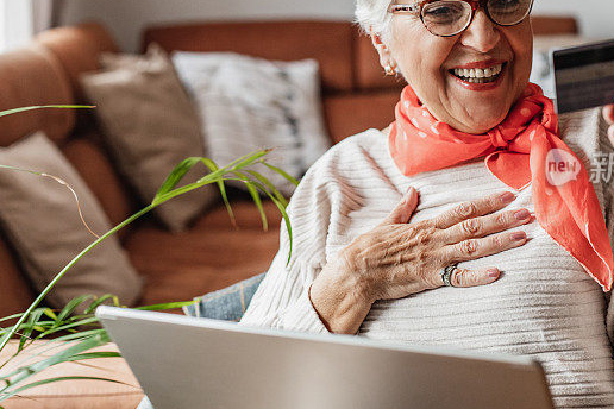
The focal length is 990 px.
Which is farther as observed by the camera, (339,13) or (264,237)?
(339,13)

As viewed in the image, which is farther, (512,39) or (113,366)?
(113,366)

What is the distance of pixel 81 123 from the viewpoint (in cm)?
314

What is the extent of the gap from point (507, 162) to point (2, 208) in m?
1.30

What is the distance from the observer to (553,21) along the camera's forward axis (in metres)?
3.46

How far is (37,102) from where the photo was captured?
263 centimetres

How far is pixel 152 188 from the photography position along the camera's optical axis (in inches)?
119

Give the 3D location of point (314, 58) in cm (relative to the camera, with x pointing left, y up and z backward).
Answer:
(-3, 53, -358)

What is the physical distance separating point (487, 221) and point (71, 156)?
1.87 m

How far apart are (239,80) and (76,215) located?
116cm

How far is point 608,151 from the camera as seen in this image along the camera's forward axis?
4.19 ft

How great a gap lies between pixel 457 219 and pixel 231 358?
0.47 meters

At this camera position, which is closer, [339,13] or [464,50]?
[464,50]

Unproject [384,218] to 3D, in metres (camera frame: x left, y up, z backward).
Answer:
(-0.11, -0.02, -1.37)

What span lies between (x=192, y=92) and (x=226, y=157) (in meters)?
0.30

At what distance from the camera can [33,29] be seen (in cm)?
334

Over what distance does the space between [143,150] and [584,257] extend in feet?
6.67

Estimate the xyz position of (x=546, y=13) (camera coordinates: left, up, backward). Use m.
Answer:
(-0.90, 0.72, -3.67)

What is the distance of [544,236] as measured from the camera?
4.02ft

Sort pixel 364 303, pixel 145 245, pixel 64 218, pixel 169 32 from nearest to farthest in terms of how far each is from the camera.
pixel 364 303
pixel 64 218
pixel 145 245
pixel 169 32

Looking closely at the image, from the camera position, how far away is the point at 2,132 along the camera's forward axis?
2.39m

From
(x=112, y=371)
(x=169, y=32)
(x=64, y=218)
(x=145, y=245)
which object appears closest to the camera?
(x=112, y=371)

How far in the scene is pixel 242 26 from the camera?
11.9 feet
